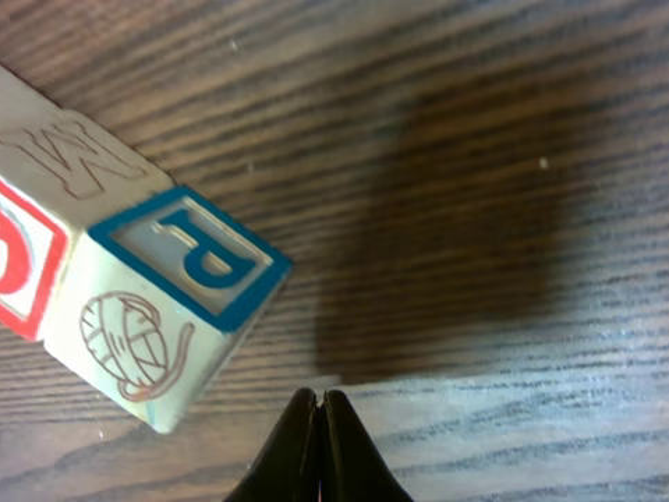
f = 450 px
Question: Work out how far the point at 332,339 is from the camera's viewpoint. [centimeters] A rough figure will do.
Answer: 10 cm

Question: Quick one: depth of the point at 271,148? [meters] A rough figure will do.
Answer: 0.09 m

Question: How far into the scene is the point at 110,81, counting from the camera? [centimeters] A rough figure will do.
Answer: 9 cm

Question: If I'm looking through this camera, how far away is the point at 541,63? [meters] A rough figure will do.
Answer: 0.07 m

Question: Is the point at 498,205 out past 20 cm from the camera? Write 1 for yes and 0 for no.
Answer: 0

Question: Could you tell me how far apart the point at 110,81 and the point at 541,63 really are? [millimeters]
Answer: 79 mm

